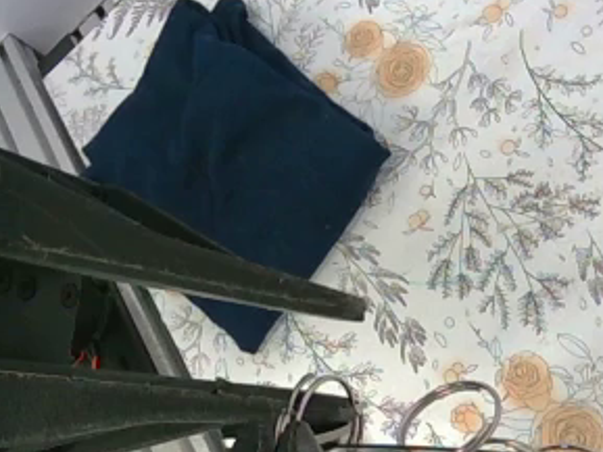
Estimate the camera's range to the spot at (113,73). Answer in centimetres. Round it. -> Somewhere near 68 centimetres.
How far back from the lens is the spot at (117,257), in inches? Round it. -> Approximately 6 inches.
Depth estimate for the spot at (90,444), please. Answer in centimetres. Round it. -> I'd say 18 centimetres.
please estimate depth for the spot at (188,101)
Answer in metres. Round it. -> Looks like 0.57 metres.
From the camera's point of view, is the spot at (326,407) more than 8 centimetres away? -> yep
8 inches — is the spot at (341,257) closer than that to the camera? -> nope
